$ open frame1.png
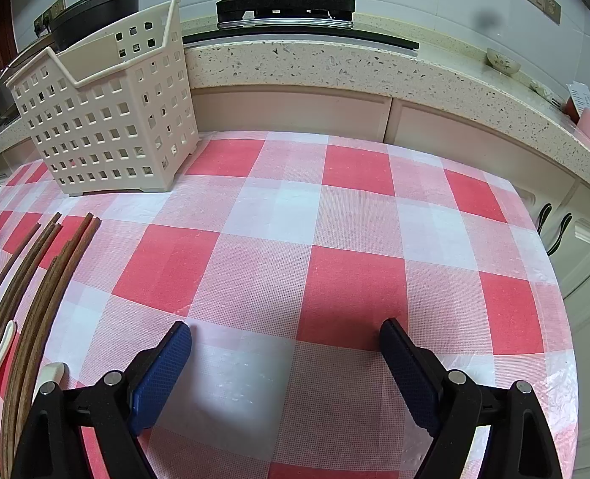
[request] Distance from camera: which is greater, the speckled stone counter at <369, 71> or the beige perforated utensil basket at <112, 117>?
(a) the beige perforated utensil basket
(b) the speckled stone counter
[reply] (b) the speckled stone counter
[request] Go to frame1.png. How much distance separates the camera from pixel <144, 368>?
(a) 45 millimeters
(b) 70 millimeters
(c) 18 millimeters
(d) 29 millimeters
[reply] (b) 70 millimeters
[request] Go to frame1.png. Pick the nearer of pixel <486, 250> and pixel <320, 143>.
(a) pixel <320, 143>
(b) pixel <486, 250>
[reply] (b) pixel <486, 250>
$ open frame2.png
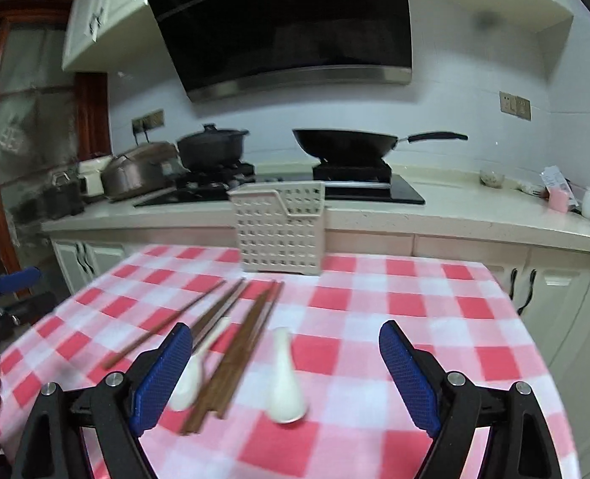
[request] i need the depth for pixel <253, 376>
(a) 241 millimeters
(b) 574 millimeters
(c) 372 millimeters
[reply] (a) 241 millimeters
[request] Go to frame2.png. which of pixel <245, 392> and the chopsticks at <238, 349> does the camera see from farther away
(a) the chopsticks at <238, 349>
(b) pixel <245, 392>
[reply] (a) the chopsticks at <238, 349>
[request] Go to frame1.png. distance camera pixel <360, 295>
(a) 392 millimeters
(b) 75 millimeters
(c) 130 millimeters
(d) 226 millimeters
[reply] (c) 130 millimeters
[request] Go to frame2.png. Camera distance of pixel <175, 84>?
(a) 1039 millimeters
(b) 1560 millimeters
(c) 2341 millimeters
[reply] (a) 1039 millimeters
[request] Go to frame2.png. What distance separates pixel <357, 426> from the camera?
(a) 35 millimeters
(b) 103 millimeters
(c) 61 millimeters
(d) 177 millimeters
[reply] (d) 177 millimeters
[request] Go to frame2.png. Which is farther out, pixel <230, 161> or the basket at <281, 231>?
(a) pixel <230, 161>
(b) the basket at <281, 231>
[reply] (a) pixel <230, 161>
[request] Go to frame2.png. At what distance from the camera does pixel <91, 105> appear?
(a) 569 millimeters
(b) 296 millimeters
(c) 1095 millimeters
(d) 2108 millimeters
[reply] (c) 1095 millimeters
